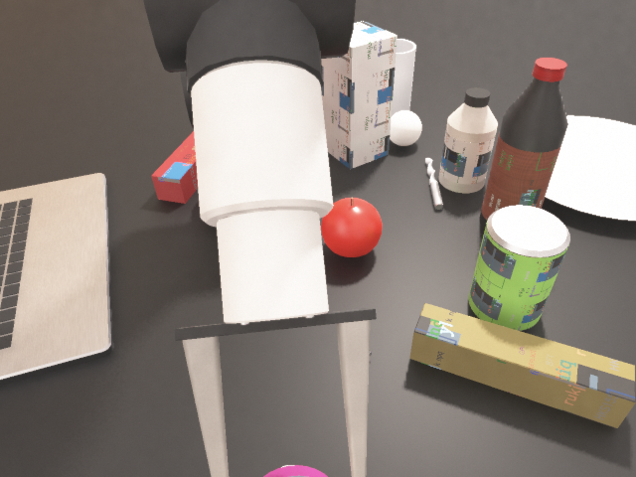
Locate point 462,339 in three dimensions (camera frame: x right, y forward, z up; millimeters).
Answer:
(130, 453, -91)

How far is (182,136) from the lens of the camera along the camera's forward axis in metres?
0.832

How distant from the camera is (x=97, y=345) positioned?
49.8 centimetres

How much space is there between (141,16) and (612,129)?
1136 millimetres

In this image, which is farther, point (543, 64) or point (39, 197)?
point (39, 197)

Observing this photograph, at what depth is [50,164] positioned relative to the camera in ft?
2.550

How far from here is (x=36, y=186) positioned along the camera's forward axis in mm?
712

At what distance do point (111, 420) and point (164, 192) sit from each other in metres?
0.328

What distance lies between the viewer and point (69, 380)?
1.584ft

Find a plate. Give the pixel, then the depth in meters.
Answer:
(626, 172), 0.714 meters

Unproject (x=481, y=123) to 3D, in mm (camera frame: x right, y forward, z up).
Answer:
(205, 633, 144)

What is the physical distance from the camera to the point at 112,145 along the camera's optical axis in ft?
2.677

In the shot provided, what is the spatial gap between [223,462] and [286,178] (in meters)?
0.148

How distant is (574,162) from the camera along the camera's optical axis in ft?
2.418

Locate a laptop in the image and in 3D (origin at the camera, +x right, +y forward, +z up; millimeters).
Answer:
(3, 287), at (-347, 562, -54)

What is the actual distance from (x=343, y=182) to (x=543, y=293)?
0.330 metres

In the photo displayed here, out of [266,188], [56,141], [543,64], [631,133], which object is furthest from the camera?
[56,141]

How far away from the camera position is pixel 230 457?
0.421 m

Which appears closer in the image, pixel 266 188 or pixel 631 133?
pixel 266 188

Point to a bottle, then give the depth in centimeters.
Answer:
[528, 142], 53.3 centimeters
